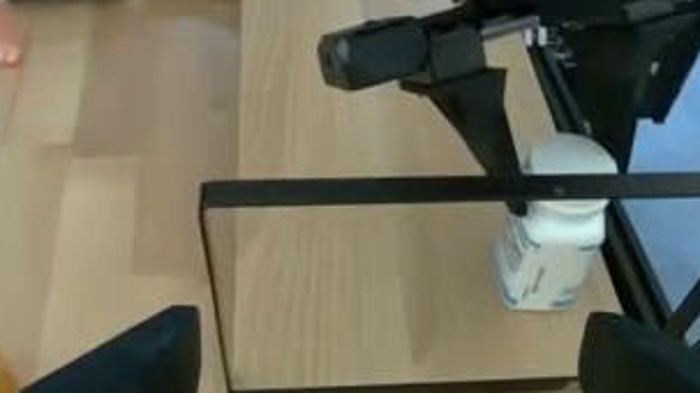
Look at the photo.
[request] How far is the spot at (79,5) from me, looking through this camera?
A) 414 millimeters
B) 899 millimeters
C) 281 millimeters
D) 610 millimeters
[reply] D)
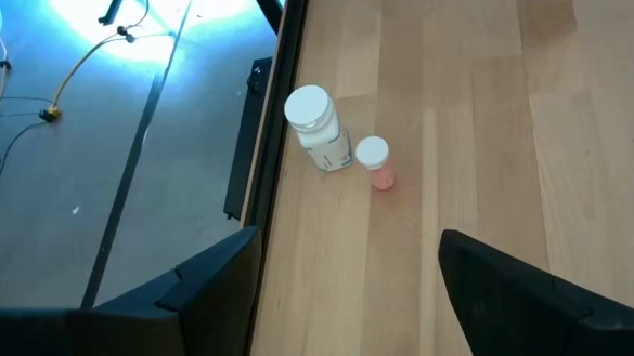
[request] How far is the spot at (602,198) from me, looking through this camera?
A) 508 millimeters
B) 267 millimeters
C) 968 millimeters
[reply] B)
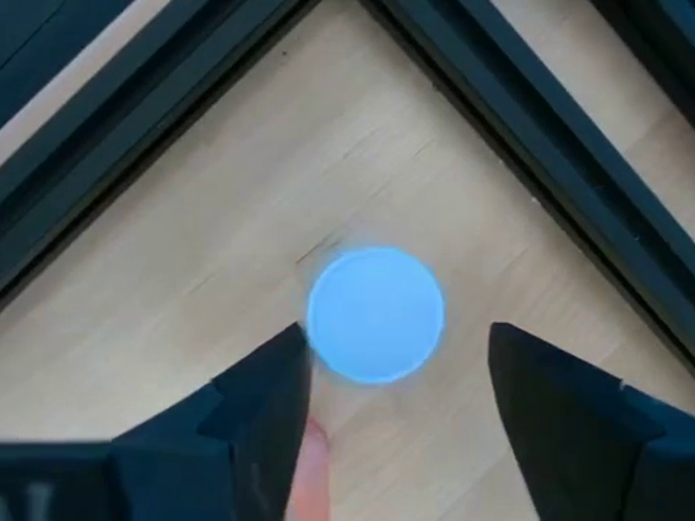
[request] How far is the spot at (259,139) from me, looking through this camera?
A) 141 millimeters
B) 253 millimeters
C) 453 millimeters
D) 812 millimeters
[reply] A)
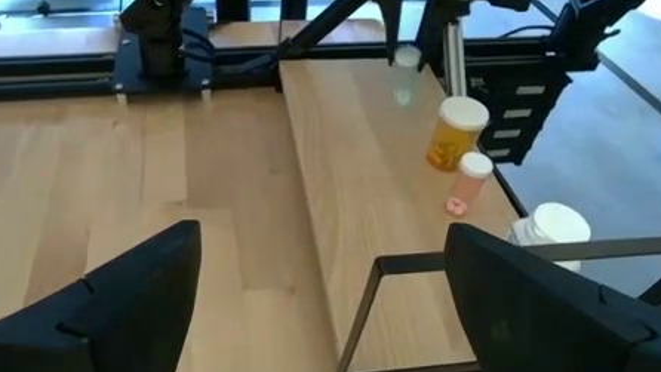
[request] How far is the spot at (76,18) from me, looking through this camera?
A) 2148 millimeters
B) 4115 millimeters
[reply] A)
